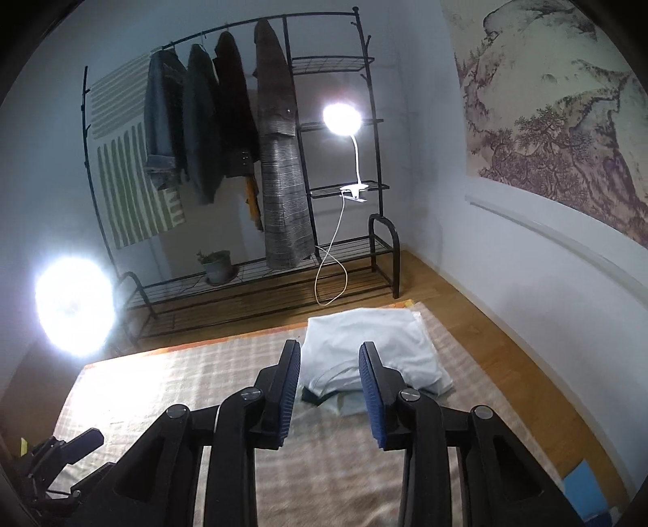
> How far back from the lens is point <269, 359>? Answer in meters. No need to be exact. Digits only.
0.53
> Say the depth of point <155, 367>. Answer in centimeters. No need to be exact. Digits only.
52
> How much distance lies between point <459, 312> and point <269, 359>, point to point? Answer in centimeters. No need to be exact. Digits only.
90
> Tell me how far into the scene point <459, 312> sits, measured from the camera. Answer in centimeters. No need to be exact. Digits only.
104
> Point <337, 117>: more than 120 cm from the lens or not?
No.
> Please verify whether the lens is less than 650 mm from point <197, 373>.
Yes.
